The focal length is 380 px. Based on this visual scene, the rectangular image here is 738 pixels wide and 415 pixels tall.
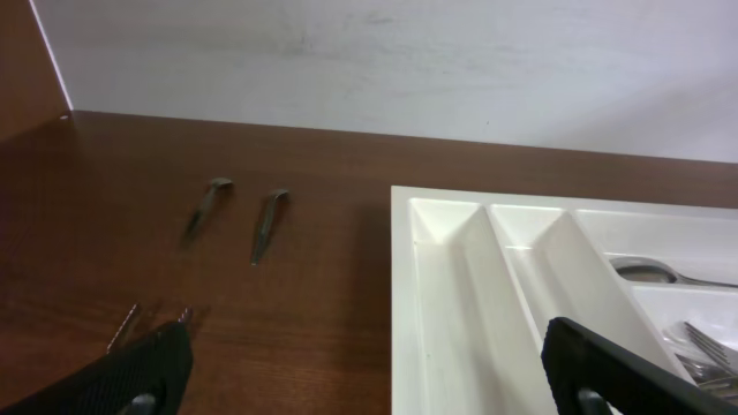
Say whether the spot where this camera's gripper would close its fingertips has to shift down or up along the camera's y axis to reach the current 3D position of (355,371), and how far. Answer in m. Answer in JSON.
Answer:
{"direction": "down", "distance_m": 0.081}

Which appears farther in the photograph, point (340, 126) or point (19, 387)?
point (340, 126)

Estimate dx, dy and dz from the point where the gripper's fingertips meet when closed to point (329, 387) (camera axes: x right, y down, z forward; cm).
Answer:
(-2.7, 8.7, 15.6)

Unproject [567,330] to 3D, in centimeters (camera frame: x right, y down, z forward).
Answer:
(4.6, 2.8, 8.6)

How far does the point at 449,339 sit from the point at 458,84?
0.413 metres

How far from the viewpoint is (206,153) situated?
0.525 metres

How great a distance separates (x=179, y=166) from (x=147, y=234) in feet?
0.482

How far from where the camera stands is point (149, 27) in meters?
0.561

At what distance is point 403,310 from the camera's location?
23.8cm

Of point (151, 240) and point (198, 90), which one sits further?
point (198, 90)

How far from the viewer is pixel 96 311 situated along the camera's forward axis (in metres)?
0.291

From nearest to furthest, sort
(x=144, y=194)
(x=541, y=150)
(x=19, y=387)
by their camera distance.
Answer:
(x=19, y=387) → (x=144, y=194) → (x=541, y=150)

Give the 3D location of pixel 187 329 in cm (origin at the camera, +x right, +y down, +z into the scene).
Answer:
(-14.0, 9.2, 28.4)

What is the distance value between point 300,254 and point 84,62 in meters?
0.536

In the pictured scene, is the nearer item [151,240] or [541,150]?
[151,240]

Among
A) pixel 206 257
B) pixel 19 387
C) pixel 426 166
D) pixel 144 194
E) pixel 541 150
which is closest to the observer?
pixel 19 387

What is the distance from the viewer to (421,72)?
1.857ft

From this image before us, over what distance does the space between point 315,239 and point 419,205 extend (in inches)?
4.37

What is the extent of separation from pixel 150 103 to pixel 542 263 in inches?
25.17

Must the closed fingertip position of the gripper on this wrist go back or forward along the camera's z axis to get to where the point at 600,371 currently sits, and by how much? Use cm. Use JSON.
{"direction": "back", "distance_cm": 2.2}

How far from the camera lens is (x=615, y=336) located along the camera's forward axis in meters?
0.267

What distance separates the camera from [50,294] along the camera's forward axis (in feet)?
0.994

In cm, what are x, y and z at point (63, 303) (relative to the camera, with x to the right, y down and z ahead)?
(-24.5, 7.6, 29.6)

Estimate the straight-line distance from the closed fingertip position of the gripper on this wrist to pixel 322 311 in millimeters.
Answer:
218

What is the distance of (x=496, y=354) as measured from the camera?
274 mm

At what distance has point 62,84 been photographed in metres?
0.617

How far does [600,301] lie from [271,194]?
0.349 meters
